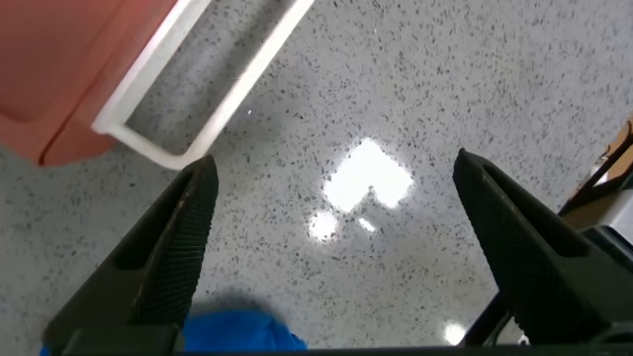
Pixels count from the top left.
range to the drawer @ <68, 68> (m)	0.14
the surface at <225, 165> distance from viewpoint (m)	0.24
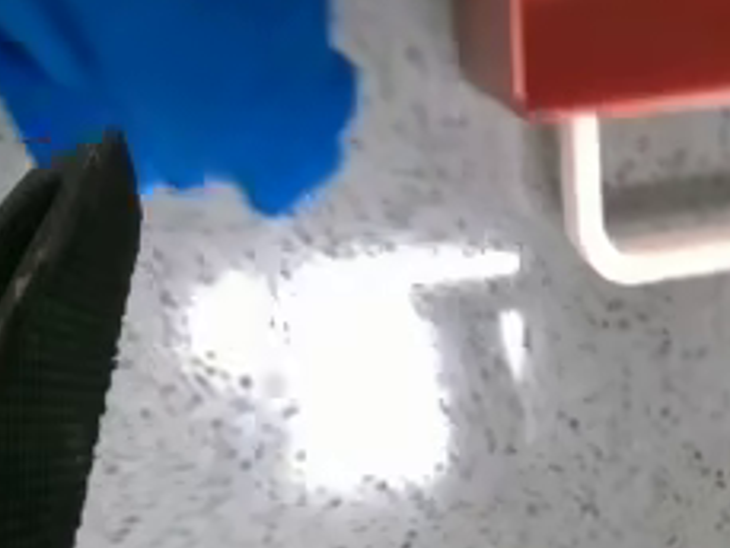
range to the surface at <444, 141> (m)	0.29
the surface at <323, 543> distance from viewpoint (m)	0.31
